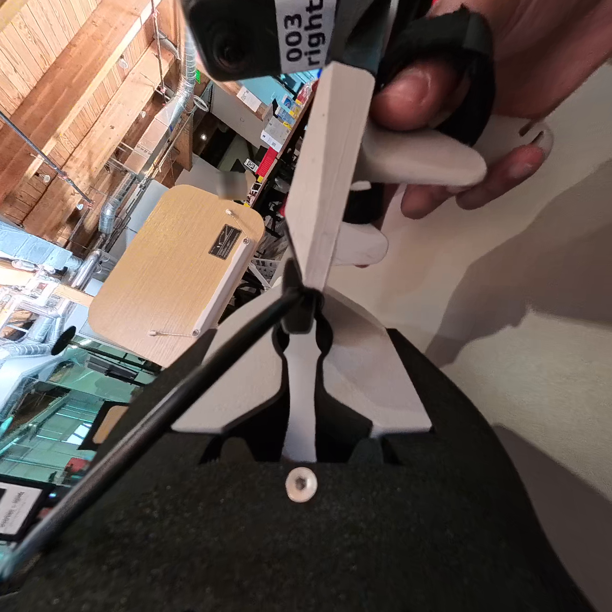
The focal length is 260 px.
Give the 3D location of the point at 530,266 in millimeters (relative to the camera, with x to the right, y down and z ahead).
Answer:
(143, -25, 164)

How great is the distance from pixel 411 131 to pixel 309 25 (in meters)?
0.104

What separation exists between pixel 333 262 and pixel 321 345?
0.101 meters

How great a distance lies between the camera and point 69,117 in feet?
10.531

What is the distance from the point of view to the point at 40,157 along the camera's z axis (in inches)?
122.18

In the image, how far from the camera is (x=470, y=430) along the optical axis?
62mm

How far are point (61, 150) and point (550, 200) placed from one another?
19.277 feet

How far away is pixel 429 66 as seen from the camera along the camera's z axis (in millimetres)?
80

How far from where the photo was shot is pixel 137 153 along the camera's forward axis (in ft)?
15.490

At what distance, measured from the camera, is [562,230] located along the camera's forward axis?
15.8 centimetres

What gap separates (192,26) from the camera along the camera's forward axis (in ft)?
0.415

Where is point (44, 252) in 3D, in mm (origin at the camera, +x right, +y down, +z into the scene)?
(-3317, -672, 3252)

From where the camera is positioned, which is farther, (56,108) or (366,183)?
(56,108)

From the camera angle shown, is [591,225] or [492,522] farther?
[591,225]

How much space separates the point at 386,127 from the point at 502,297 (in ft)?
0.472

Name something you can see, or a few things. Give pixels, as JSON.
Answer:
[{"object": "cable", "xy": [198, 374]}]

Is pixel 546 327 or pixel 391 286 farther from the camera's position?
pixel 391 286

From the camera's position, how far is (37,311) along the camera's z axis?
4.011m
